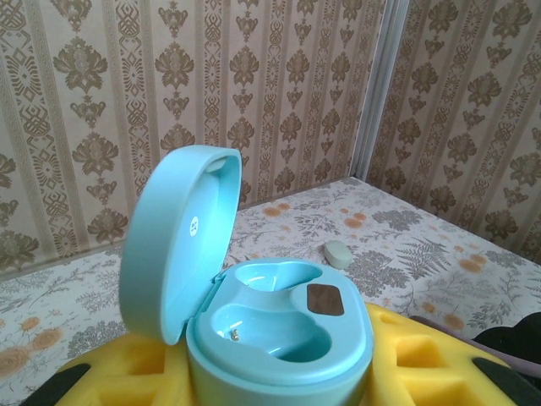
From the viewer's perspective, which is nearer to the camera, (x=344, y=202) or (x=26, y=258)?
(x=26, y=258)

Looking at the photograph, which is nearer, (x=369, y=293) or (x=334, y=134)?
(x=369, y=293)

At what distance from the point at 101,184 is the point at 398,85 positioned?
749 mm

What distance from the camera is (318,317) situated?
7.1cm

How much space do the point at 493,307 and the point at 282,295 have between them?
59.7 centimetres

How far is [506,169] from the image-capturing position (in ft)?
2.340

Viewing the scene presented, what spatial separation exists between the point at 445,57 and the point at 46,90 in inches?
31.52

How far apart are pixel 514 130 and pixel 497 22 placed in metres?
0.224

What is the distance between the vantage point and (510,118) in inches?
27.10

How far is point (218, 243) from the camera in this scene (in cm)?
10.0

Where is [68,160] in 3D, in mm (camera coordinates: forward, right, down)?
(510, -321, -67)

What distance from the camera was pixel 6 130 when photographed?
44.7 centimetres

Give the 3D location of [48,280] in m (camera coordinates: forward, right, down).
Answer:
(0.494, -0.341, 0.116)

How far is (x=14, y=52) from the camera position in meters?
0.420

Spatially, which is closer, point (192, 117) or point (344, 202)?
point (192, 117)

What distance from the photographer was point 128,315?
0.182 ft

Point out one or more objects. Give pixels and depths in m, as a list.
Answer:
- open charging case [279,334]: 0.071 m

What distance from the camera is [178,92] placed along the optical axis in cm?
57.6
